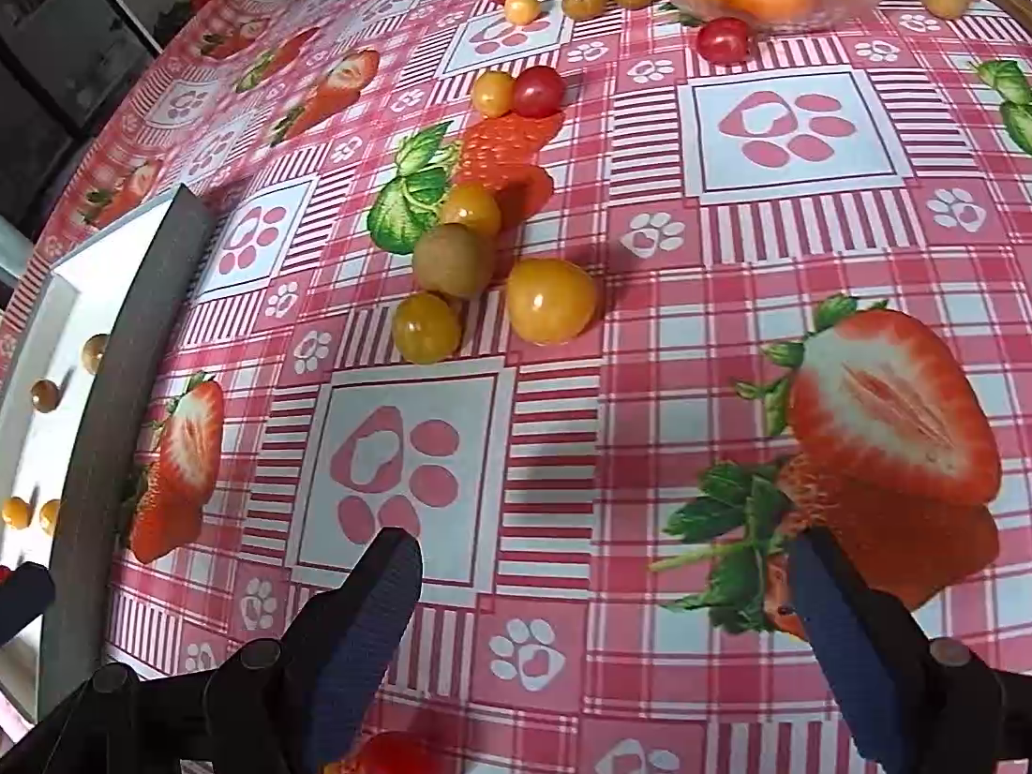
in the photo, does the yellow-orange tomato @ x=551, y=298 have to go down or up to get to the dark tomato @ x=541, y=86?
up
is a 0.5 inches opening between the fingers wide enough for the yellow-orange tomato @ x=551, y=298?
nope
which way does the dark tomato @ x=541, y=86 move in the image to get to the yellow tomato @ x=426, y=327, up or down?
down
